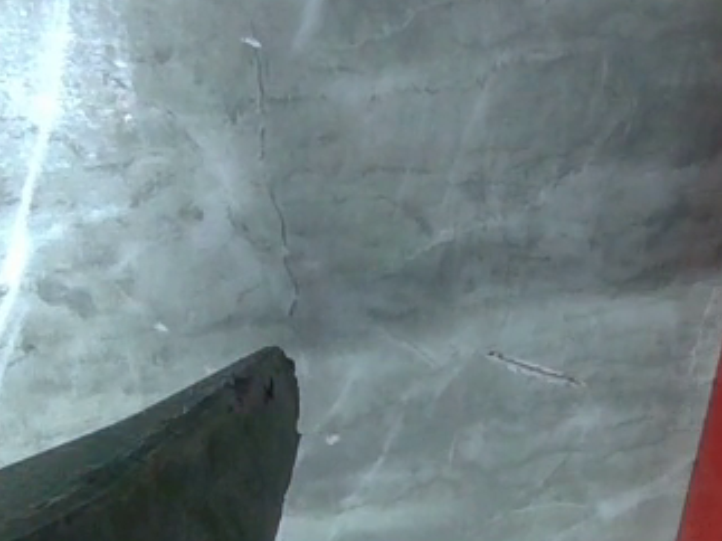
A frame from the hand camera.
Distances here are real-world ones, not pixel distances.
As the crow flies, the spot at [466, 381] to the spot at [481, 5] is 0.067 m.
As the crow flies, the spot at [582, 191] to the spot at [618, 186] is 0.006 m.
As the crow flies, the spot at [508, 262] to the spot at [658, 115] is 0.034 m.
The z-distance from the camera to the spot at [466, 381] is 0.171 m.
